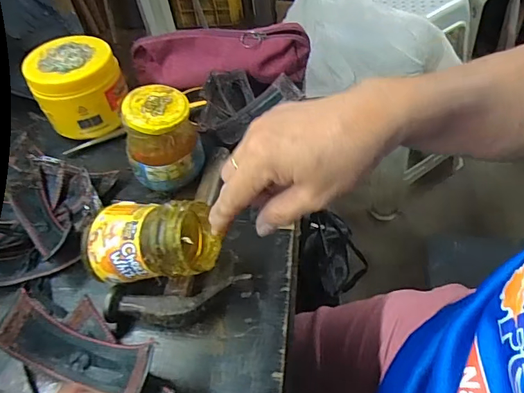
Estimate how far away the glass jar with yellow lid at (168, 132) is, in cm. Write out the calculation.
Endpoints: (163, 84), (163, 192)
Actual span ≈ 10.4 cm
Apparent span = 192 - 84 = 108 px
Focal length ≈ 430 px
Depth = focal length × actual span / apparent span = 430 × 10.4 / 108 = 41.4 cm
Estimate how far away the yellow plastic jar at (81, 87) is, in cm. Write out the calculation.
Endpoints: (27, 85), (127, 85)
Actual span ≈ 11.7 cm
Apparent span = 127 - 27 = 100 px
Depth = focal length × actual span / apparent span = 430 × 11.7 / 100 = 50.3 cm
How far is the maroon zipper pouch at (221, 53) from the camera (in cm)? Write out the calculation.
Endpoints: (132, 62), (310, 52)
Actual span ≈ 22.8 cm
Apparent span = √((310 - 132)² + (62 - 52)²) = 178 px
Depth = focal length × actual span / apparent span = 430 × 22.8 / 178 = 55.1 cm
